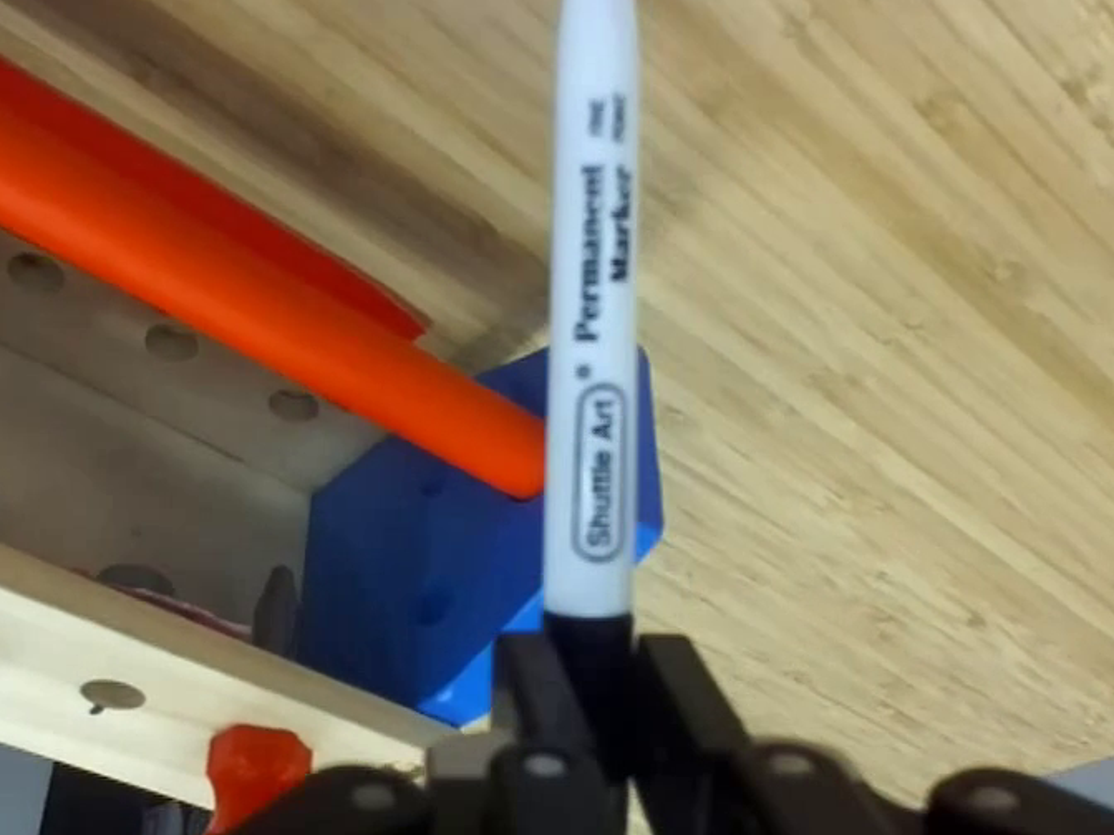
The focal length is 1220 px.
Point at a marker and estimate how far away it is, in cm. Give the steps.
Location: (587, 547)
Endpoints: (550, 328), (635, 330)
Size in the image = sqrt((635 - 550)^2 + (330 - 328)^2) = 85 px
Real size: about 1.1 cm
Distance = focal length * real size / size in the image = 1220 * 1.1 / 85 = 15.8 cm
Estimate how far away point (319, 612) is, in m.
0.355
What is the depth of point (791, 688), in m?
0.507
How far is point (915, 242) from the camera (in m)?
0.306
